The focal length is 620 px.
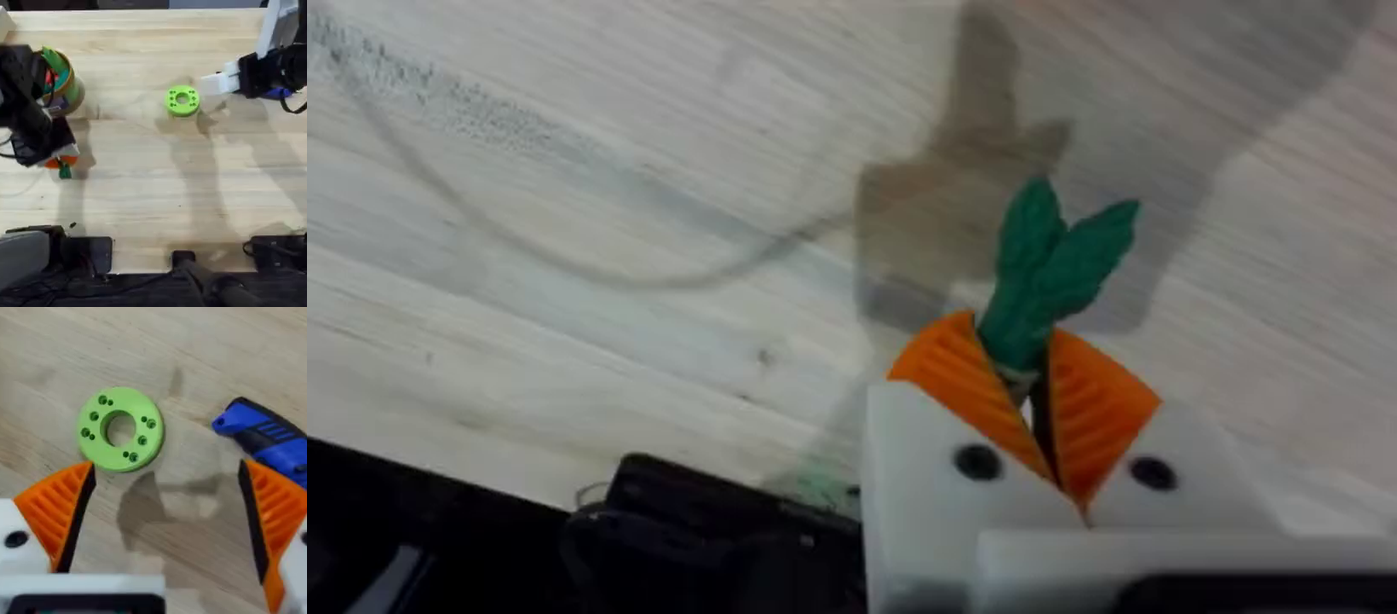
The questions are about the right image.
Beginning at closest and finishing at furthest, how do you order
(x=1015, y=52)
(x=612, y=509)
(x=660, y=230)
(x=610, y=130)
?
(x=1015, y=52)
(x=610, y=130)
(x=660, y=230)
(x=612, y=509)

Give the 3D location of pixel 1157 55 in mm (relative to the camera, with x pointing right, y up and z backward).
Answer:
(86, 71, -171)

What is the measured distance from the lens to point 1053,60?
17.4 centimetres

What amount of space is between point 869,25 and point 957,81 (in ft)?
0.10

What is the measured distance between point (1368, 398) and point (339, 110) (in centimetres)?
38.9

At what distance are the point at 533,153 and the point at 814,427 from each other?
0.521ft

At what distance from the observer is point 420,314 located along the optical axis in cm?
25.3

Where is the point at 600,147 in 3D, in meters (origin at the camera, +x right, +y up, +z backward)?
(-0.079, 0.053, -0.200)

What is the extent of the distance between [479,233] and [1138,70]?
0.23m

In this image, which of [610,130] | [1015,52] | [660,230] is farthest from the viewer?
[660,230]

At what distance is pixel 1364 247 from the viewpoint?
20.7 centimetres

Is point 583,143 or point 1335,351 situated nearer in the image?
point 583,143

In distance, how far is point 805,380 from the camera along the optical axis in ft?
0.86

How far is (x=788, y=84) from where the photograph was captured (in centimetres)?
18.3

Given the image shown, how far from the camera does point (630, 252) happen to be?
0.742ft

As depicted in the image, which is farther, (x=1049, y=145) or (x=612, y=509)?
(x=612, y=509)

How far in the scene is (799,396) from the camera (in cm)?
27.0

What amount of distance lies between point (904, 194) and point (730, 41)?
0.230 ft

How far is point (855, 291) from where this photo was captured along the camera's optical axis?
23.2 centimetres

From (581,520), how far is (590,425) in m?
0.06

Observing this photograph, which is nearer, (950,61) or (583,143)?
(950,61)

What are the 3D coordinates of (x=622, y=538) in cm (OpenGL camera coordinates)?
(-11.7, -11.7, -32.4)

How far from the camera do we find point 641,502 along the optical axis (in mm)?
313
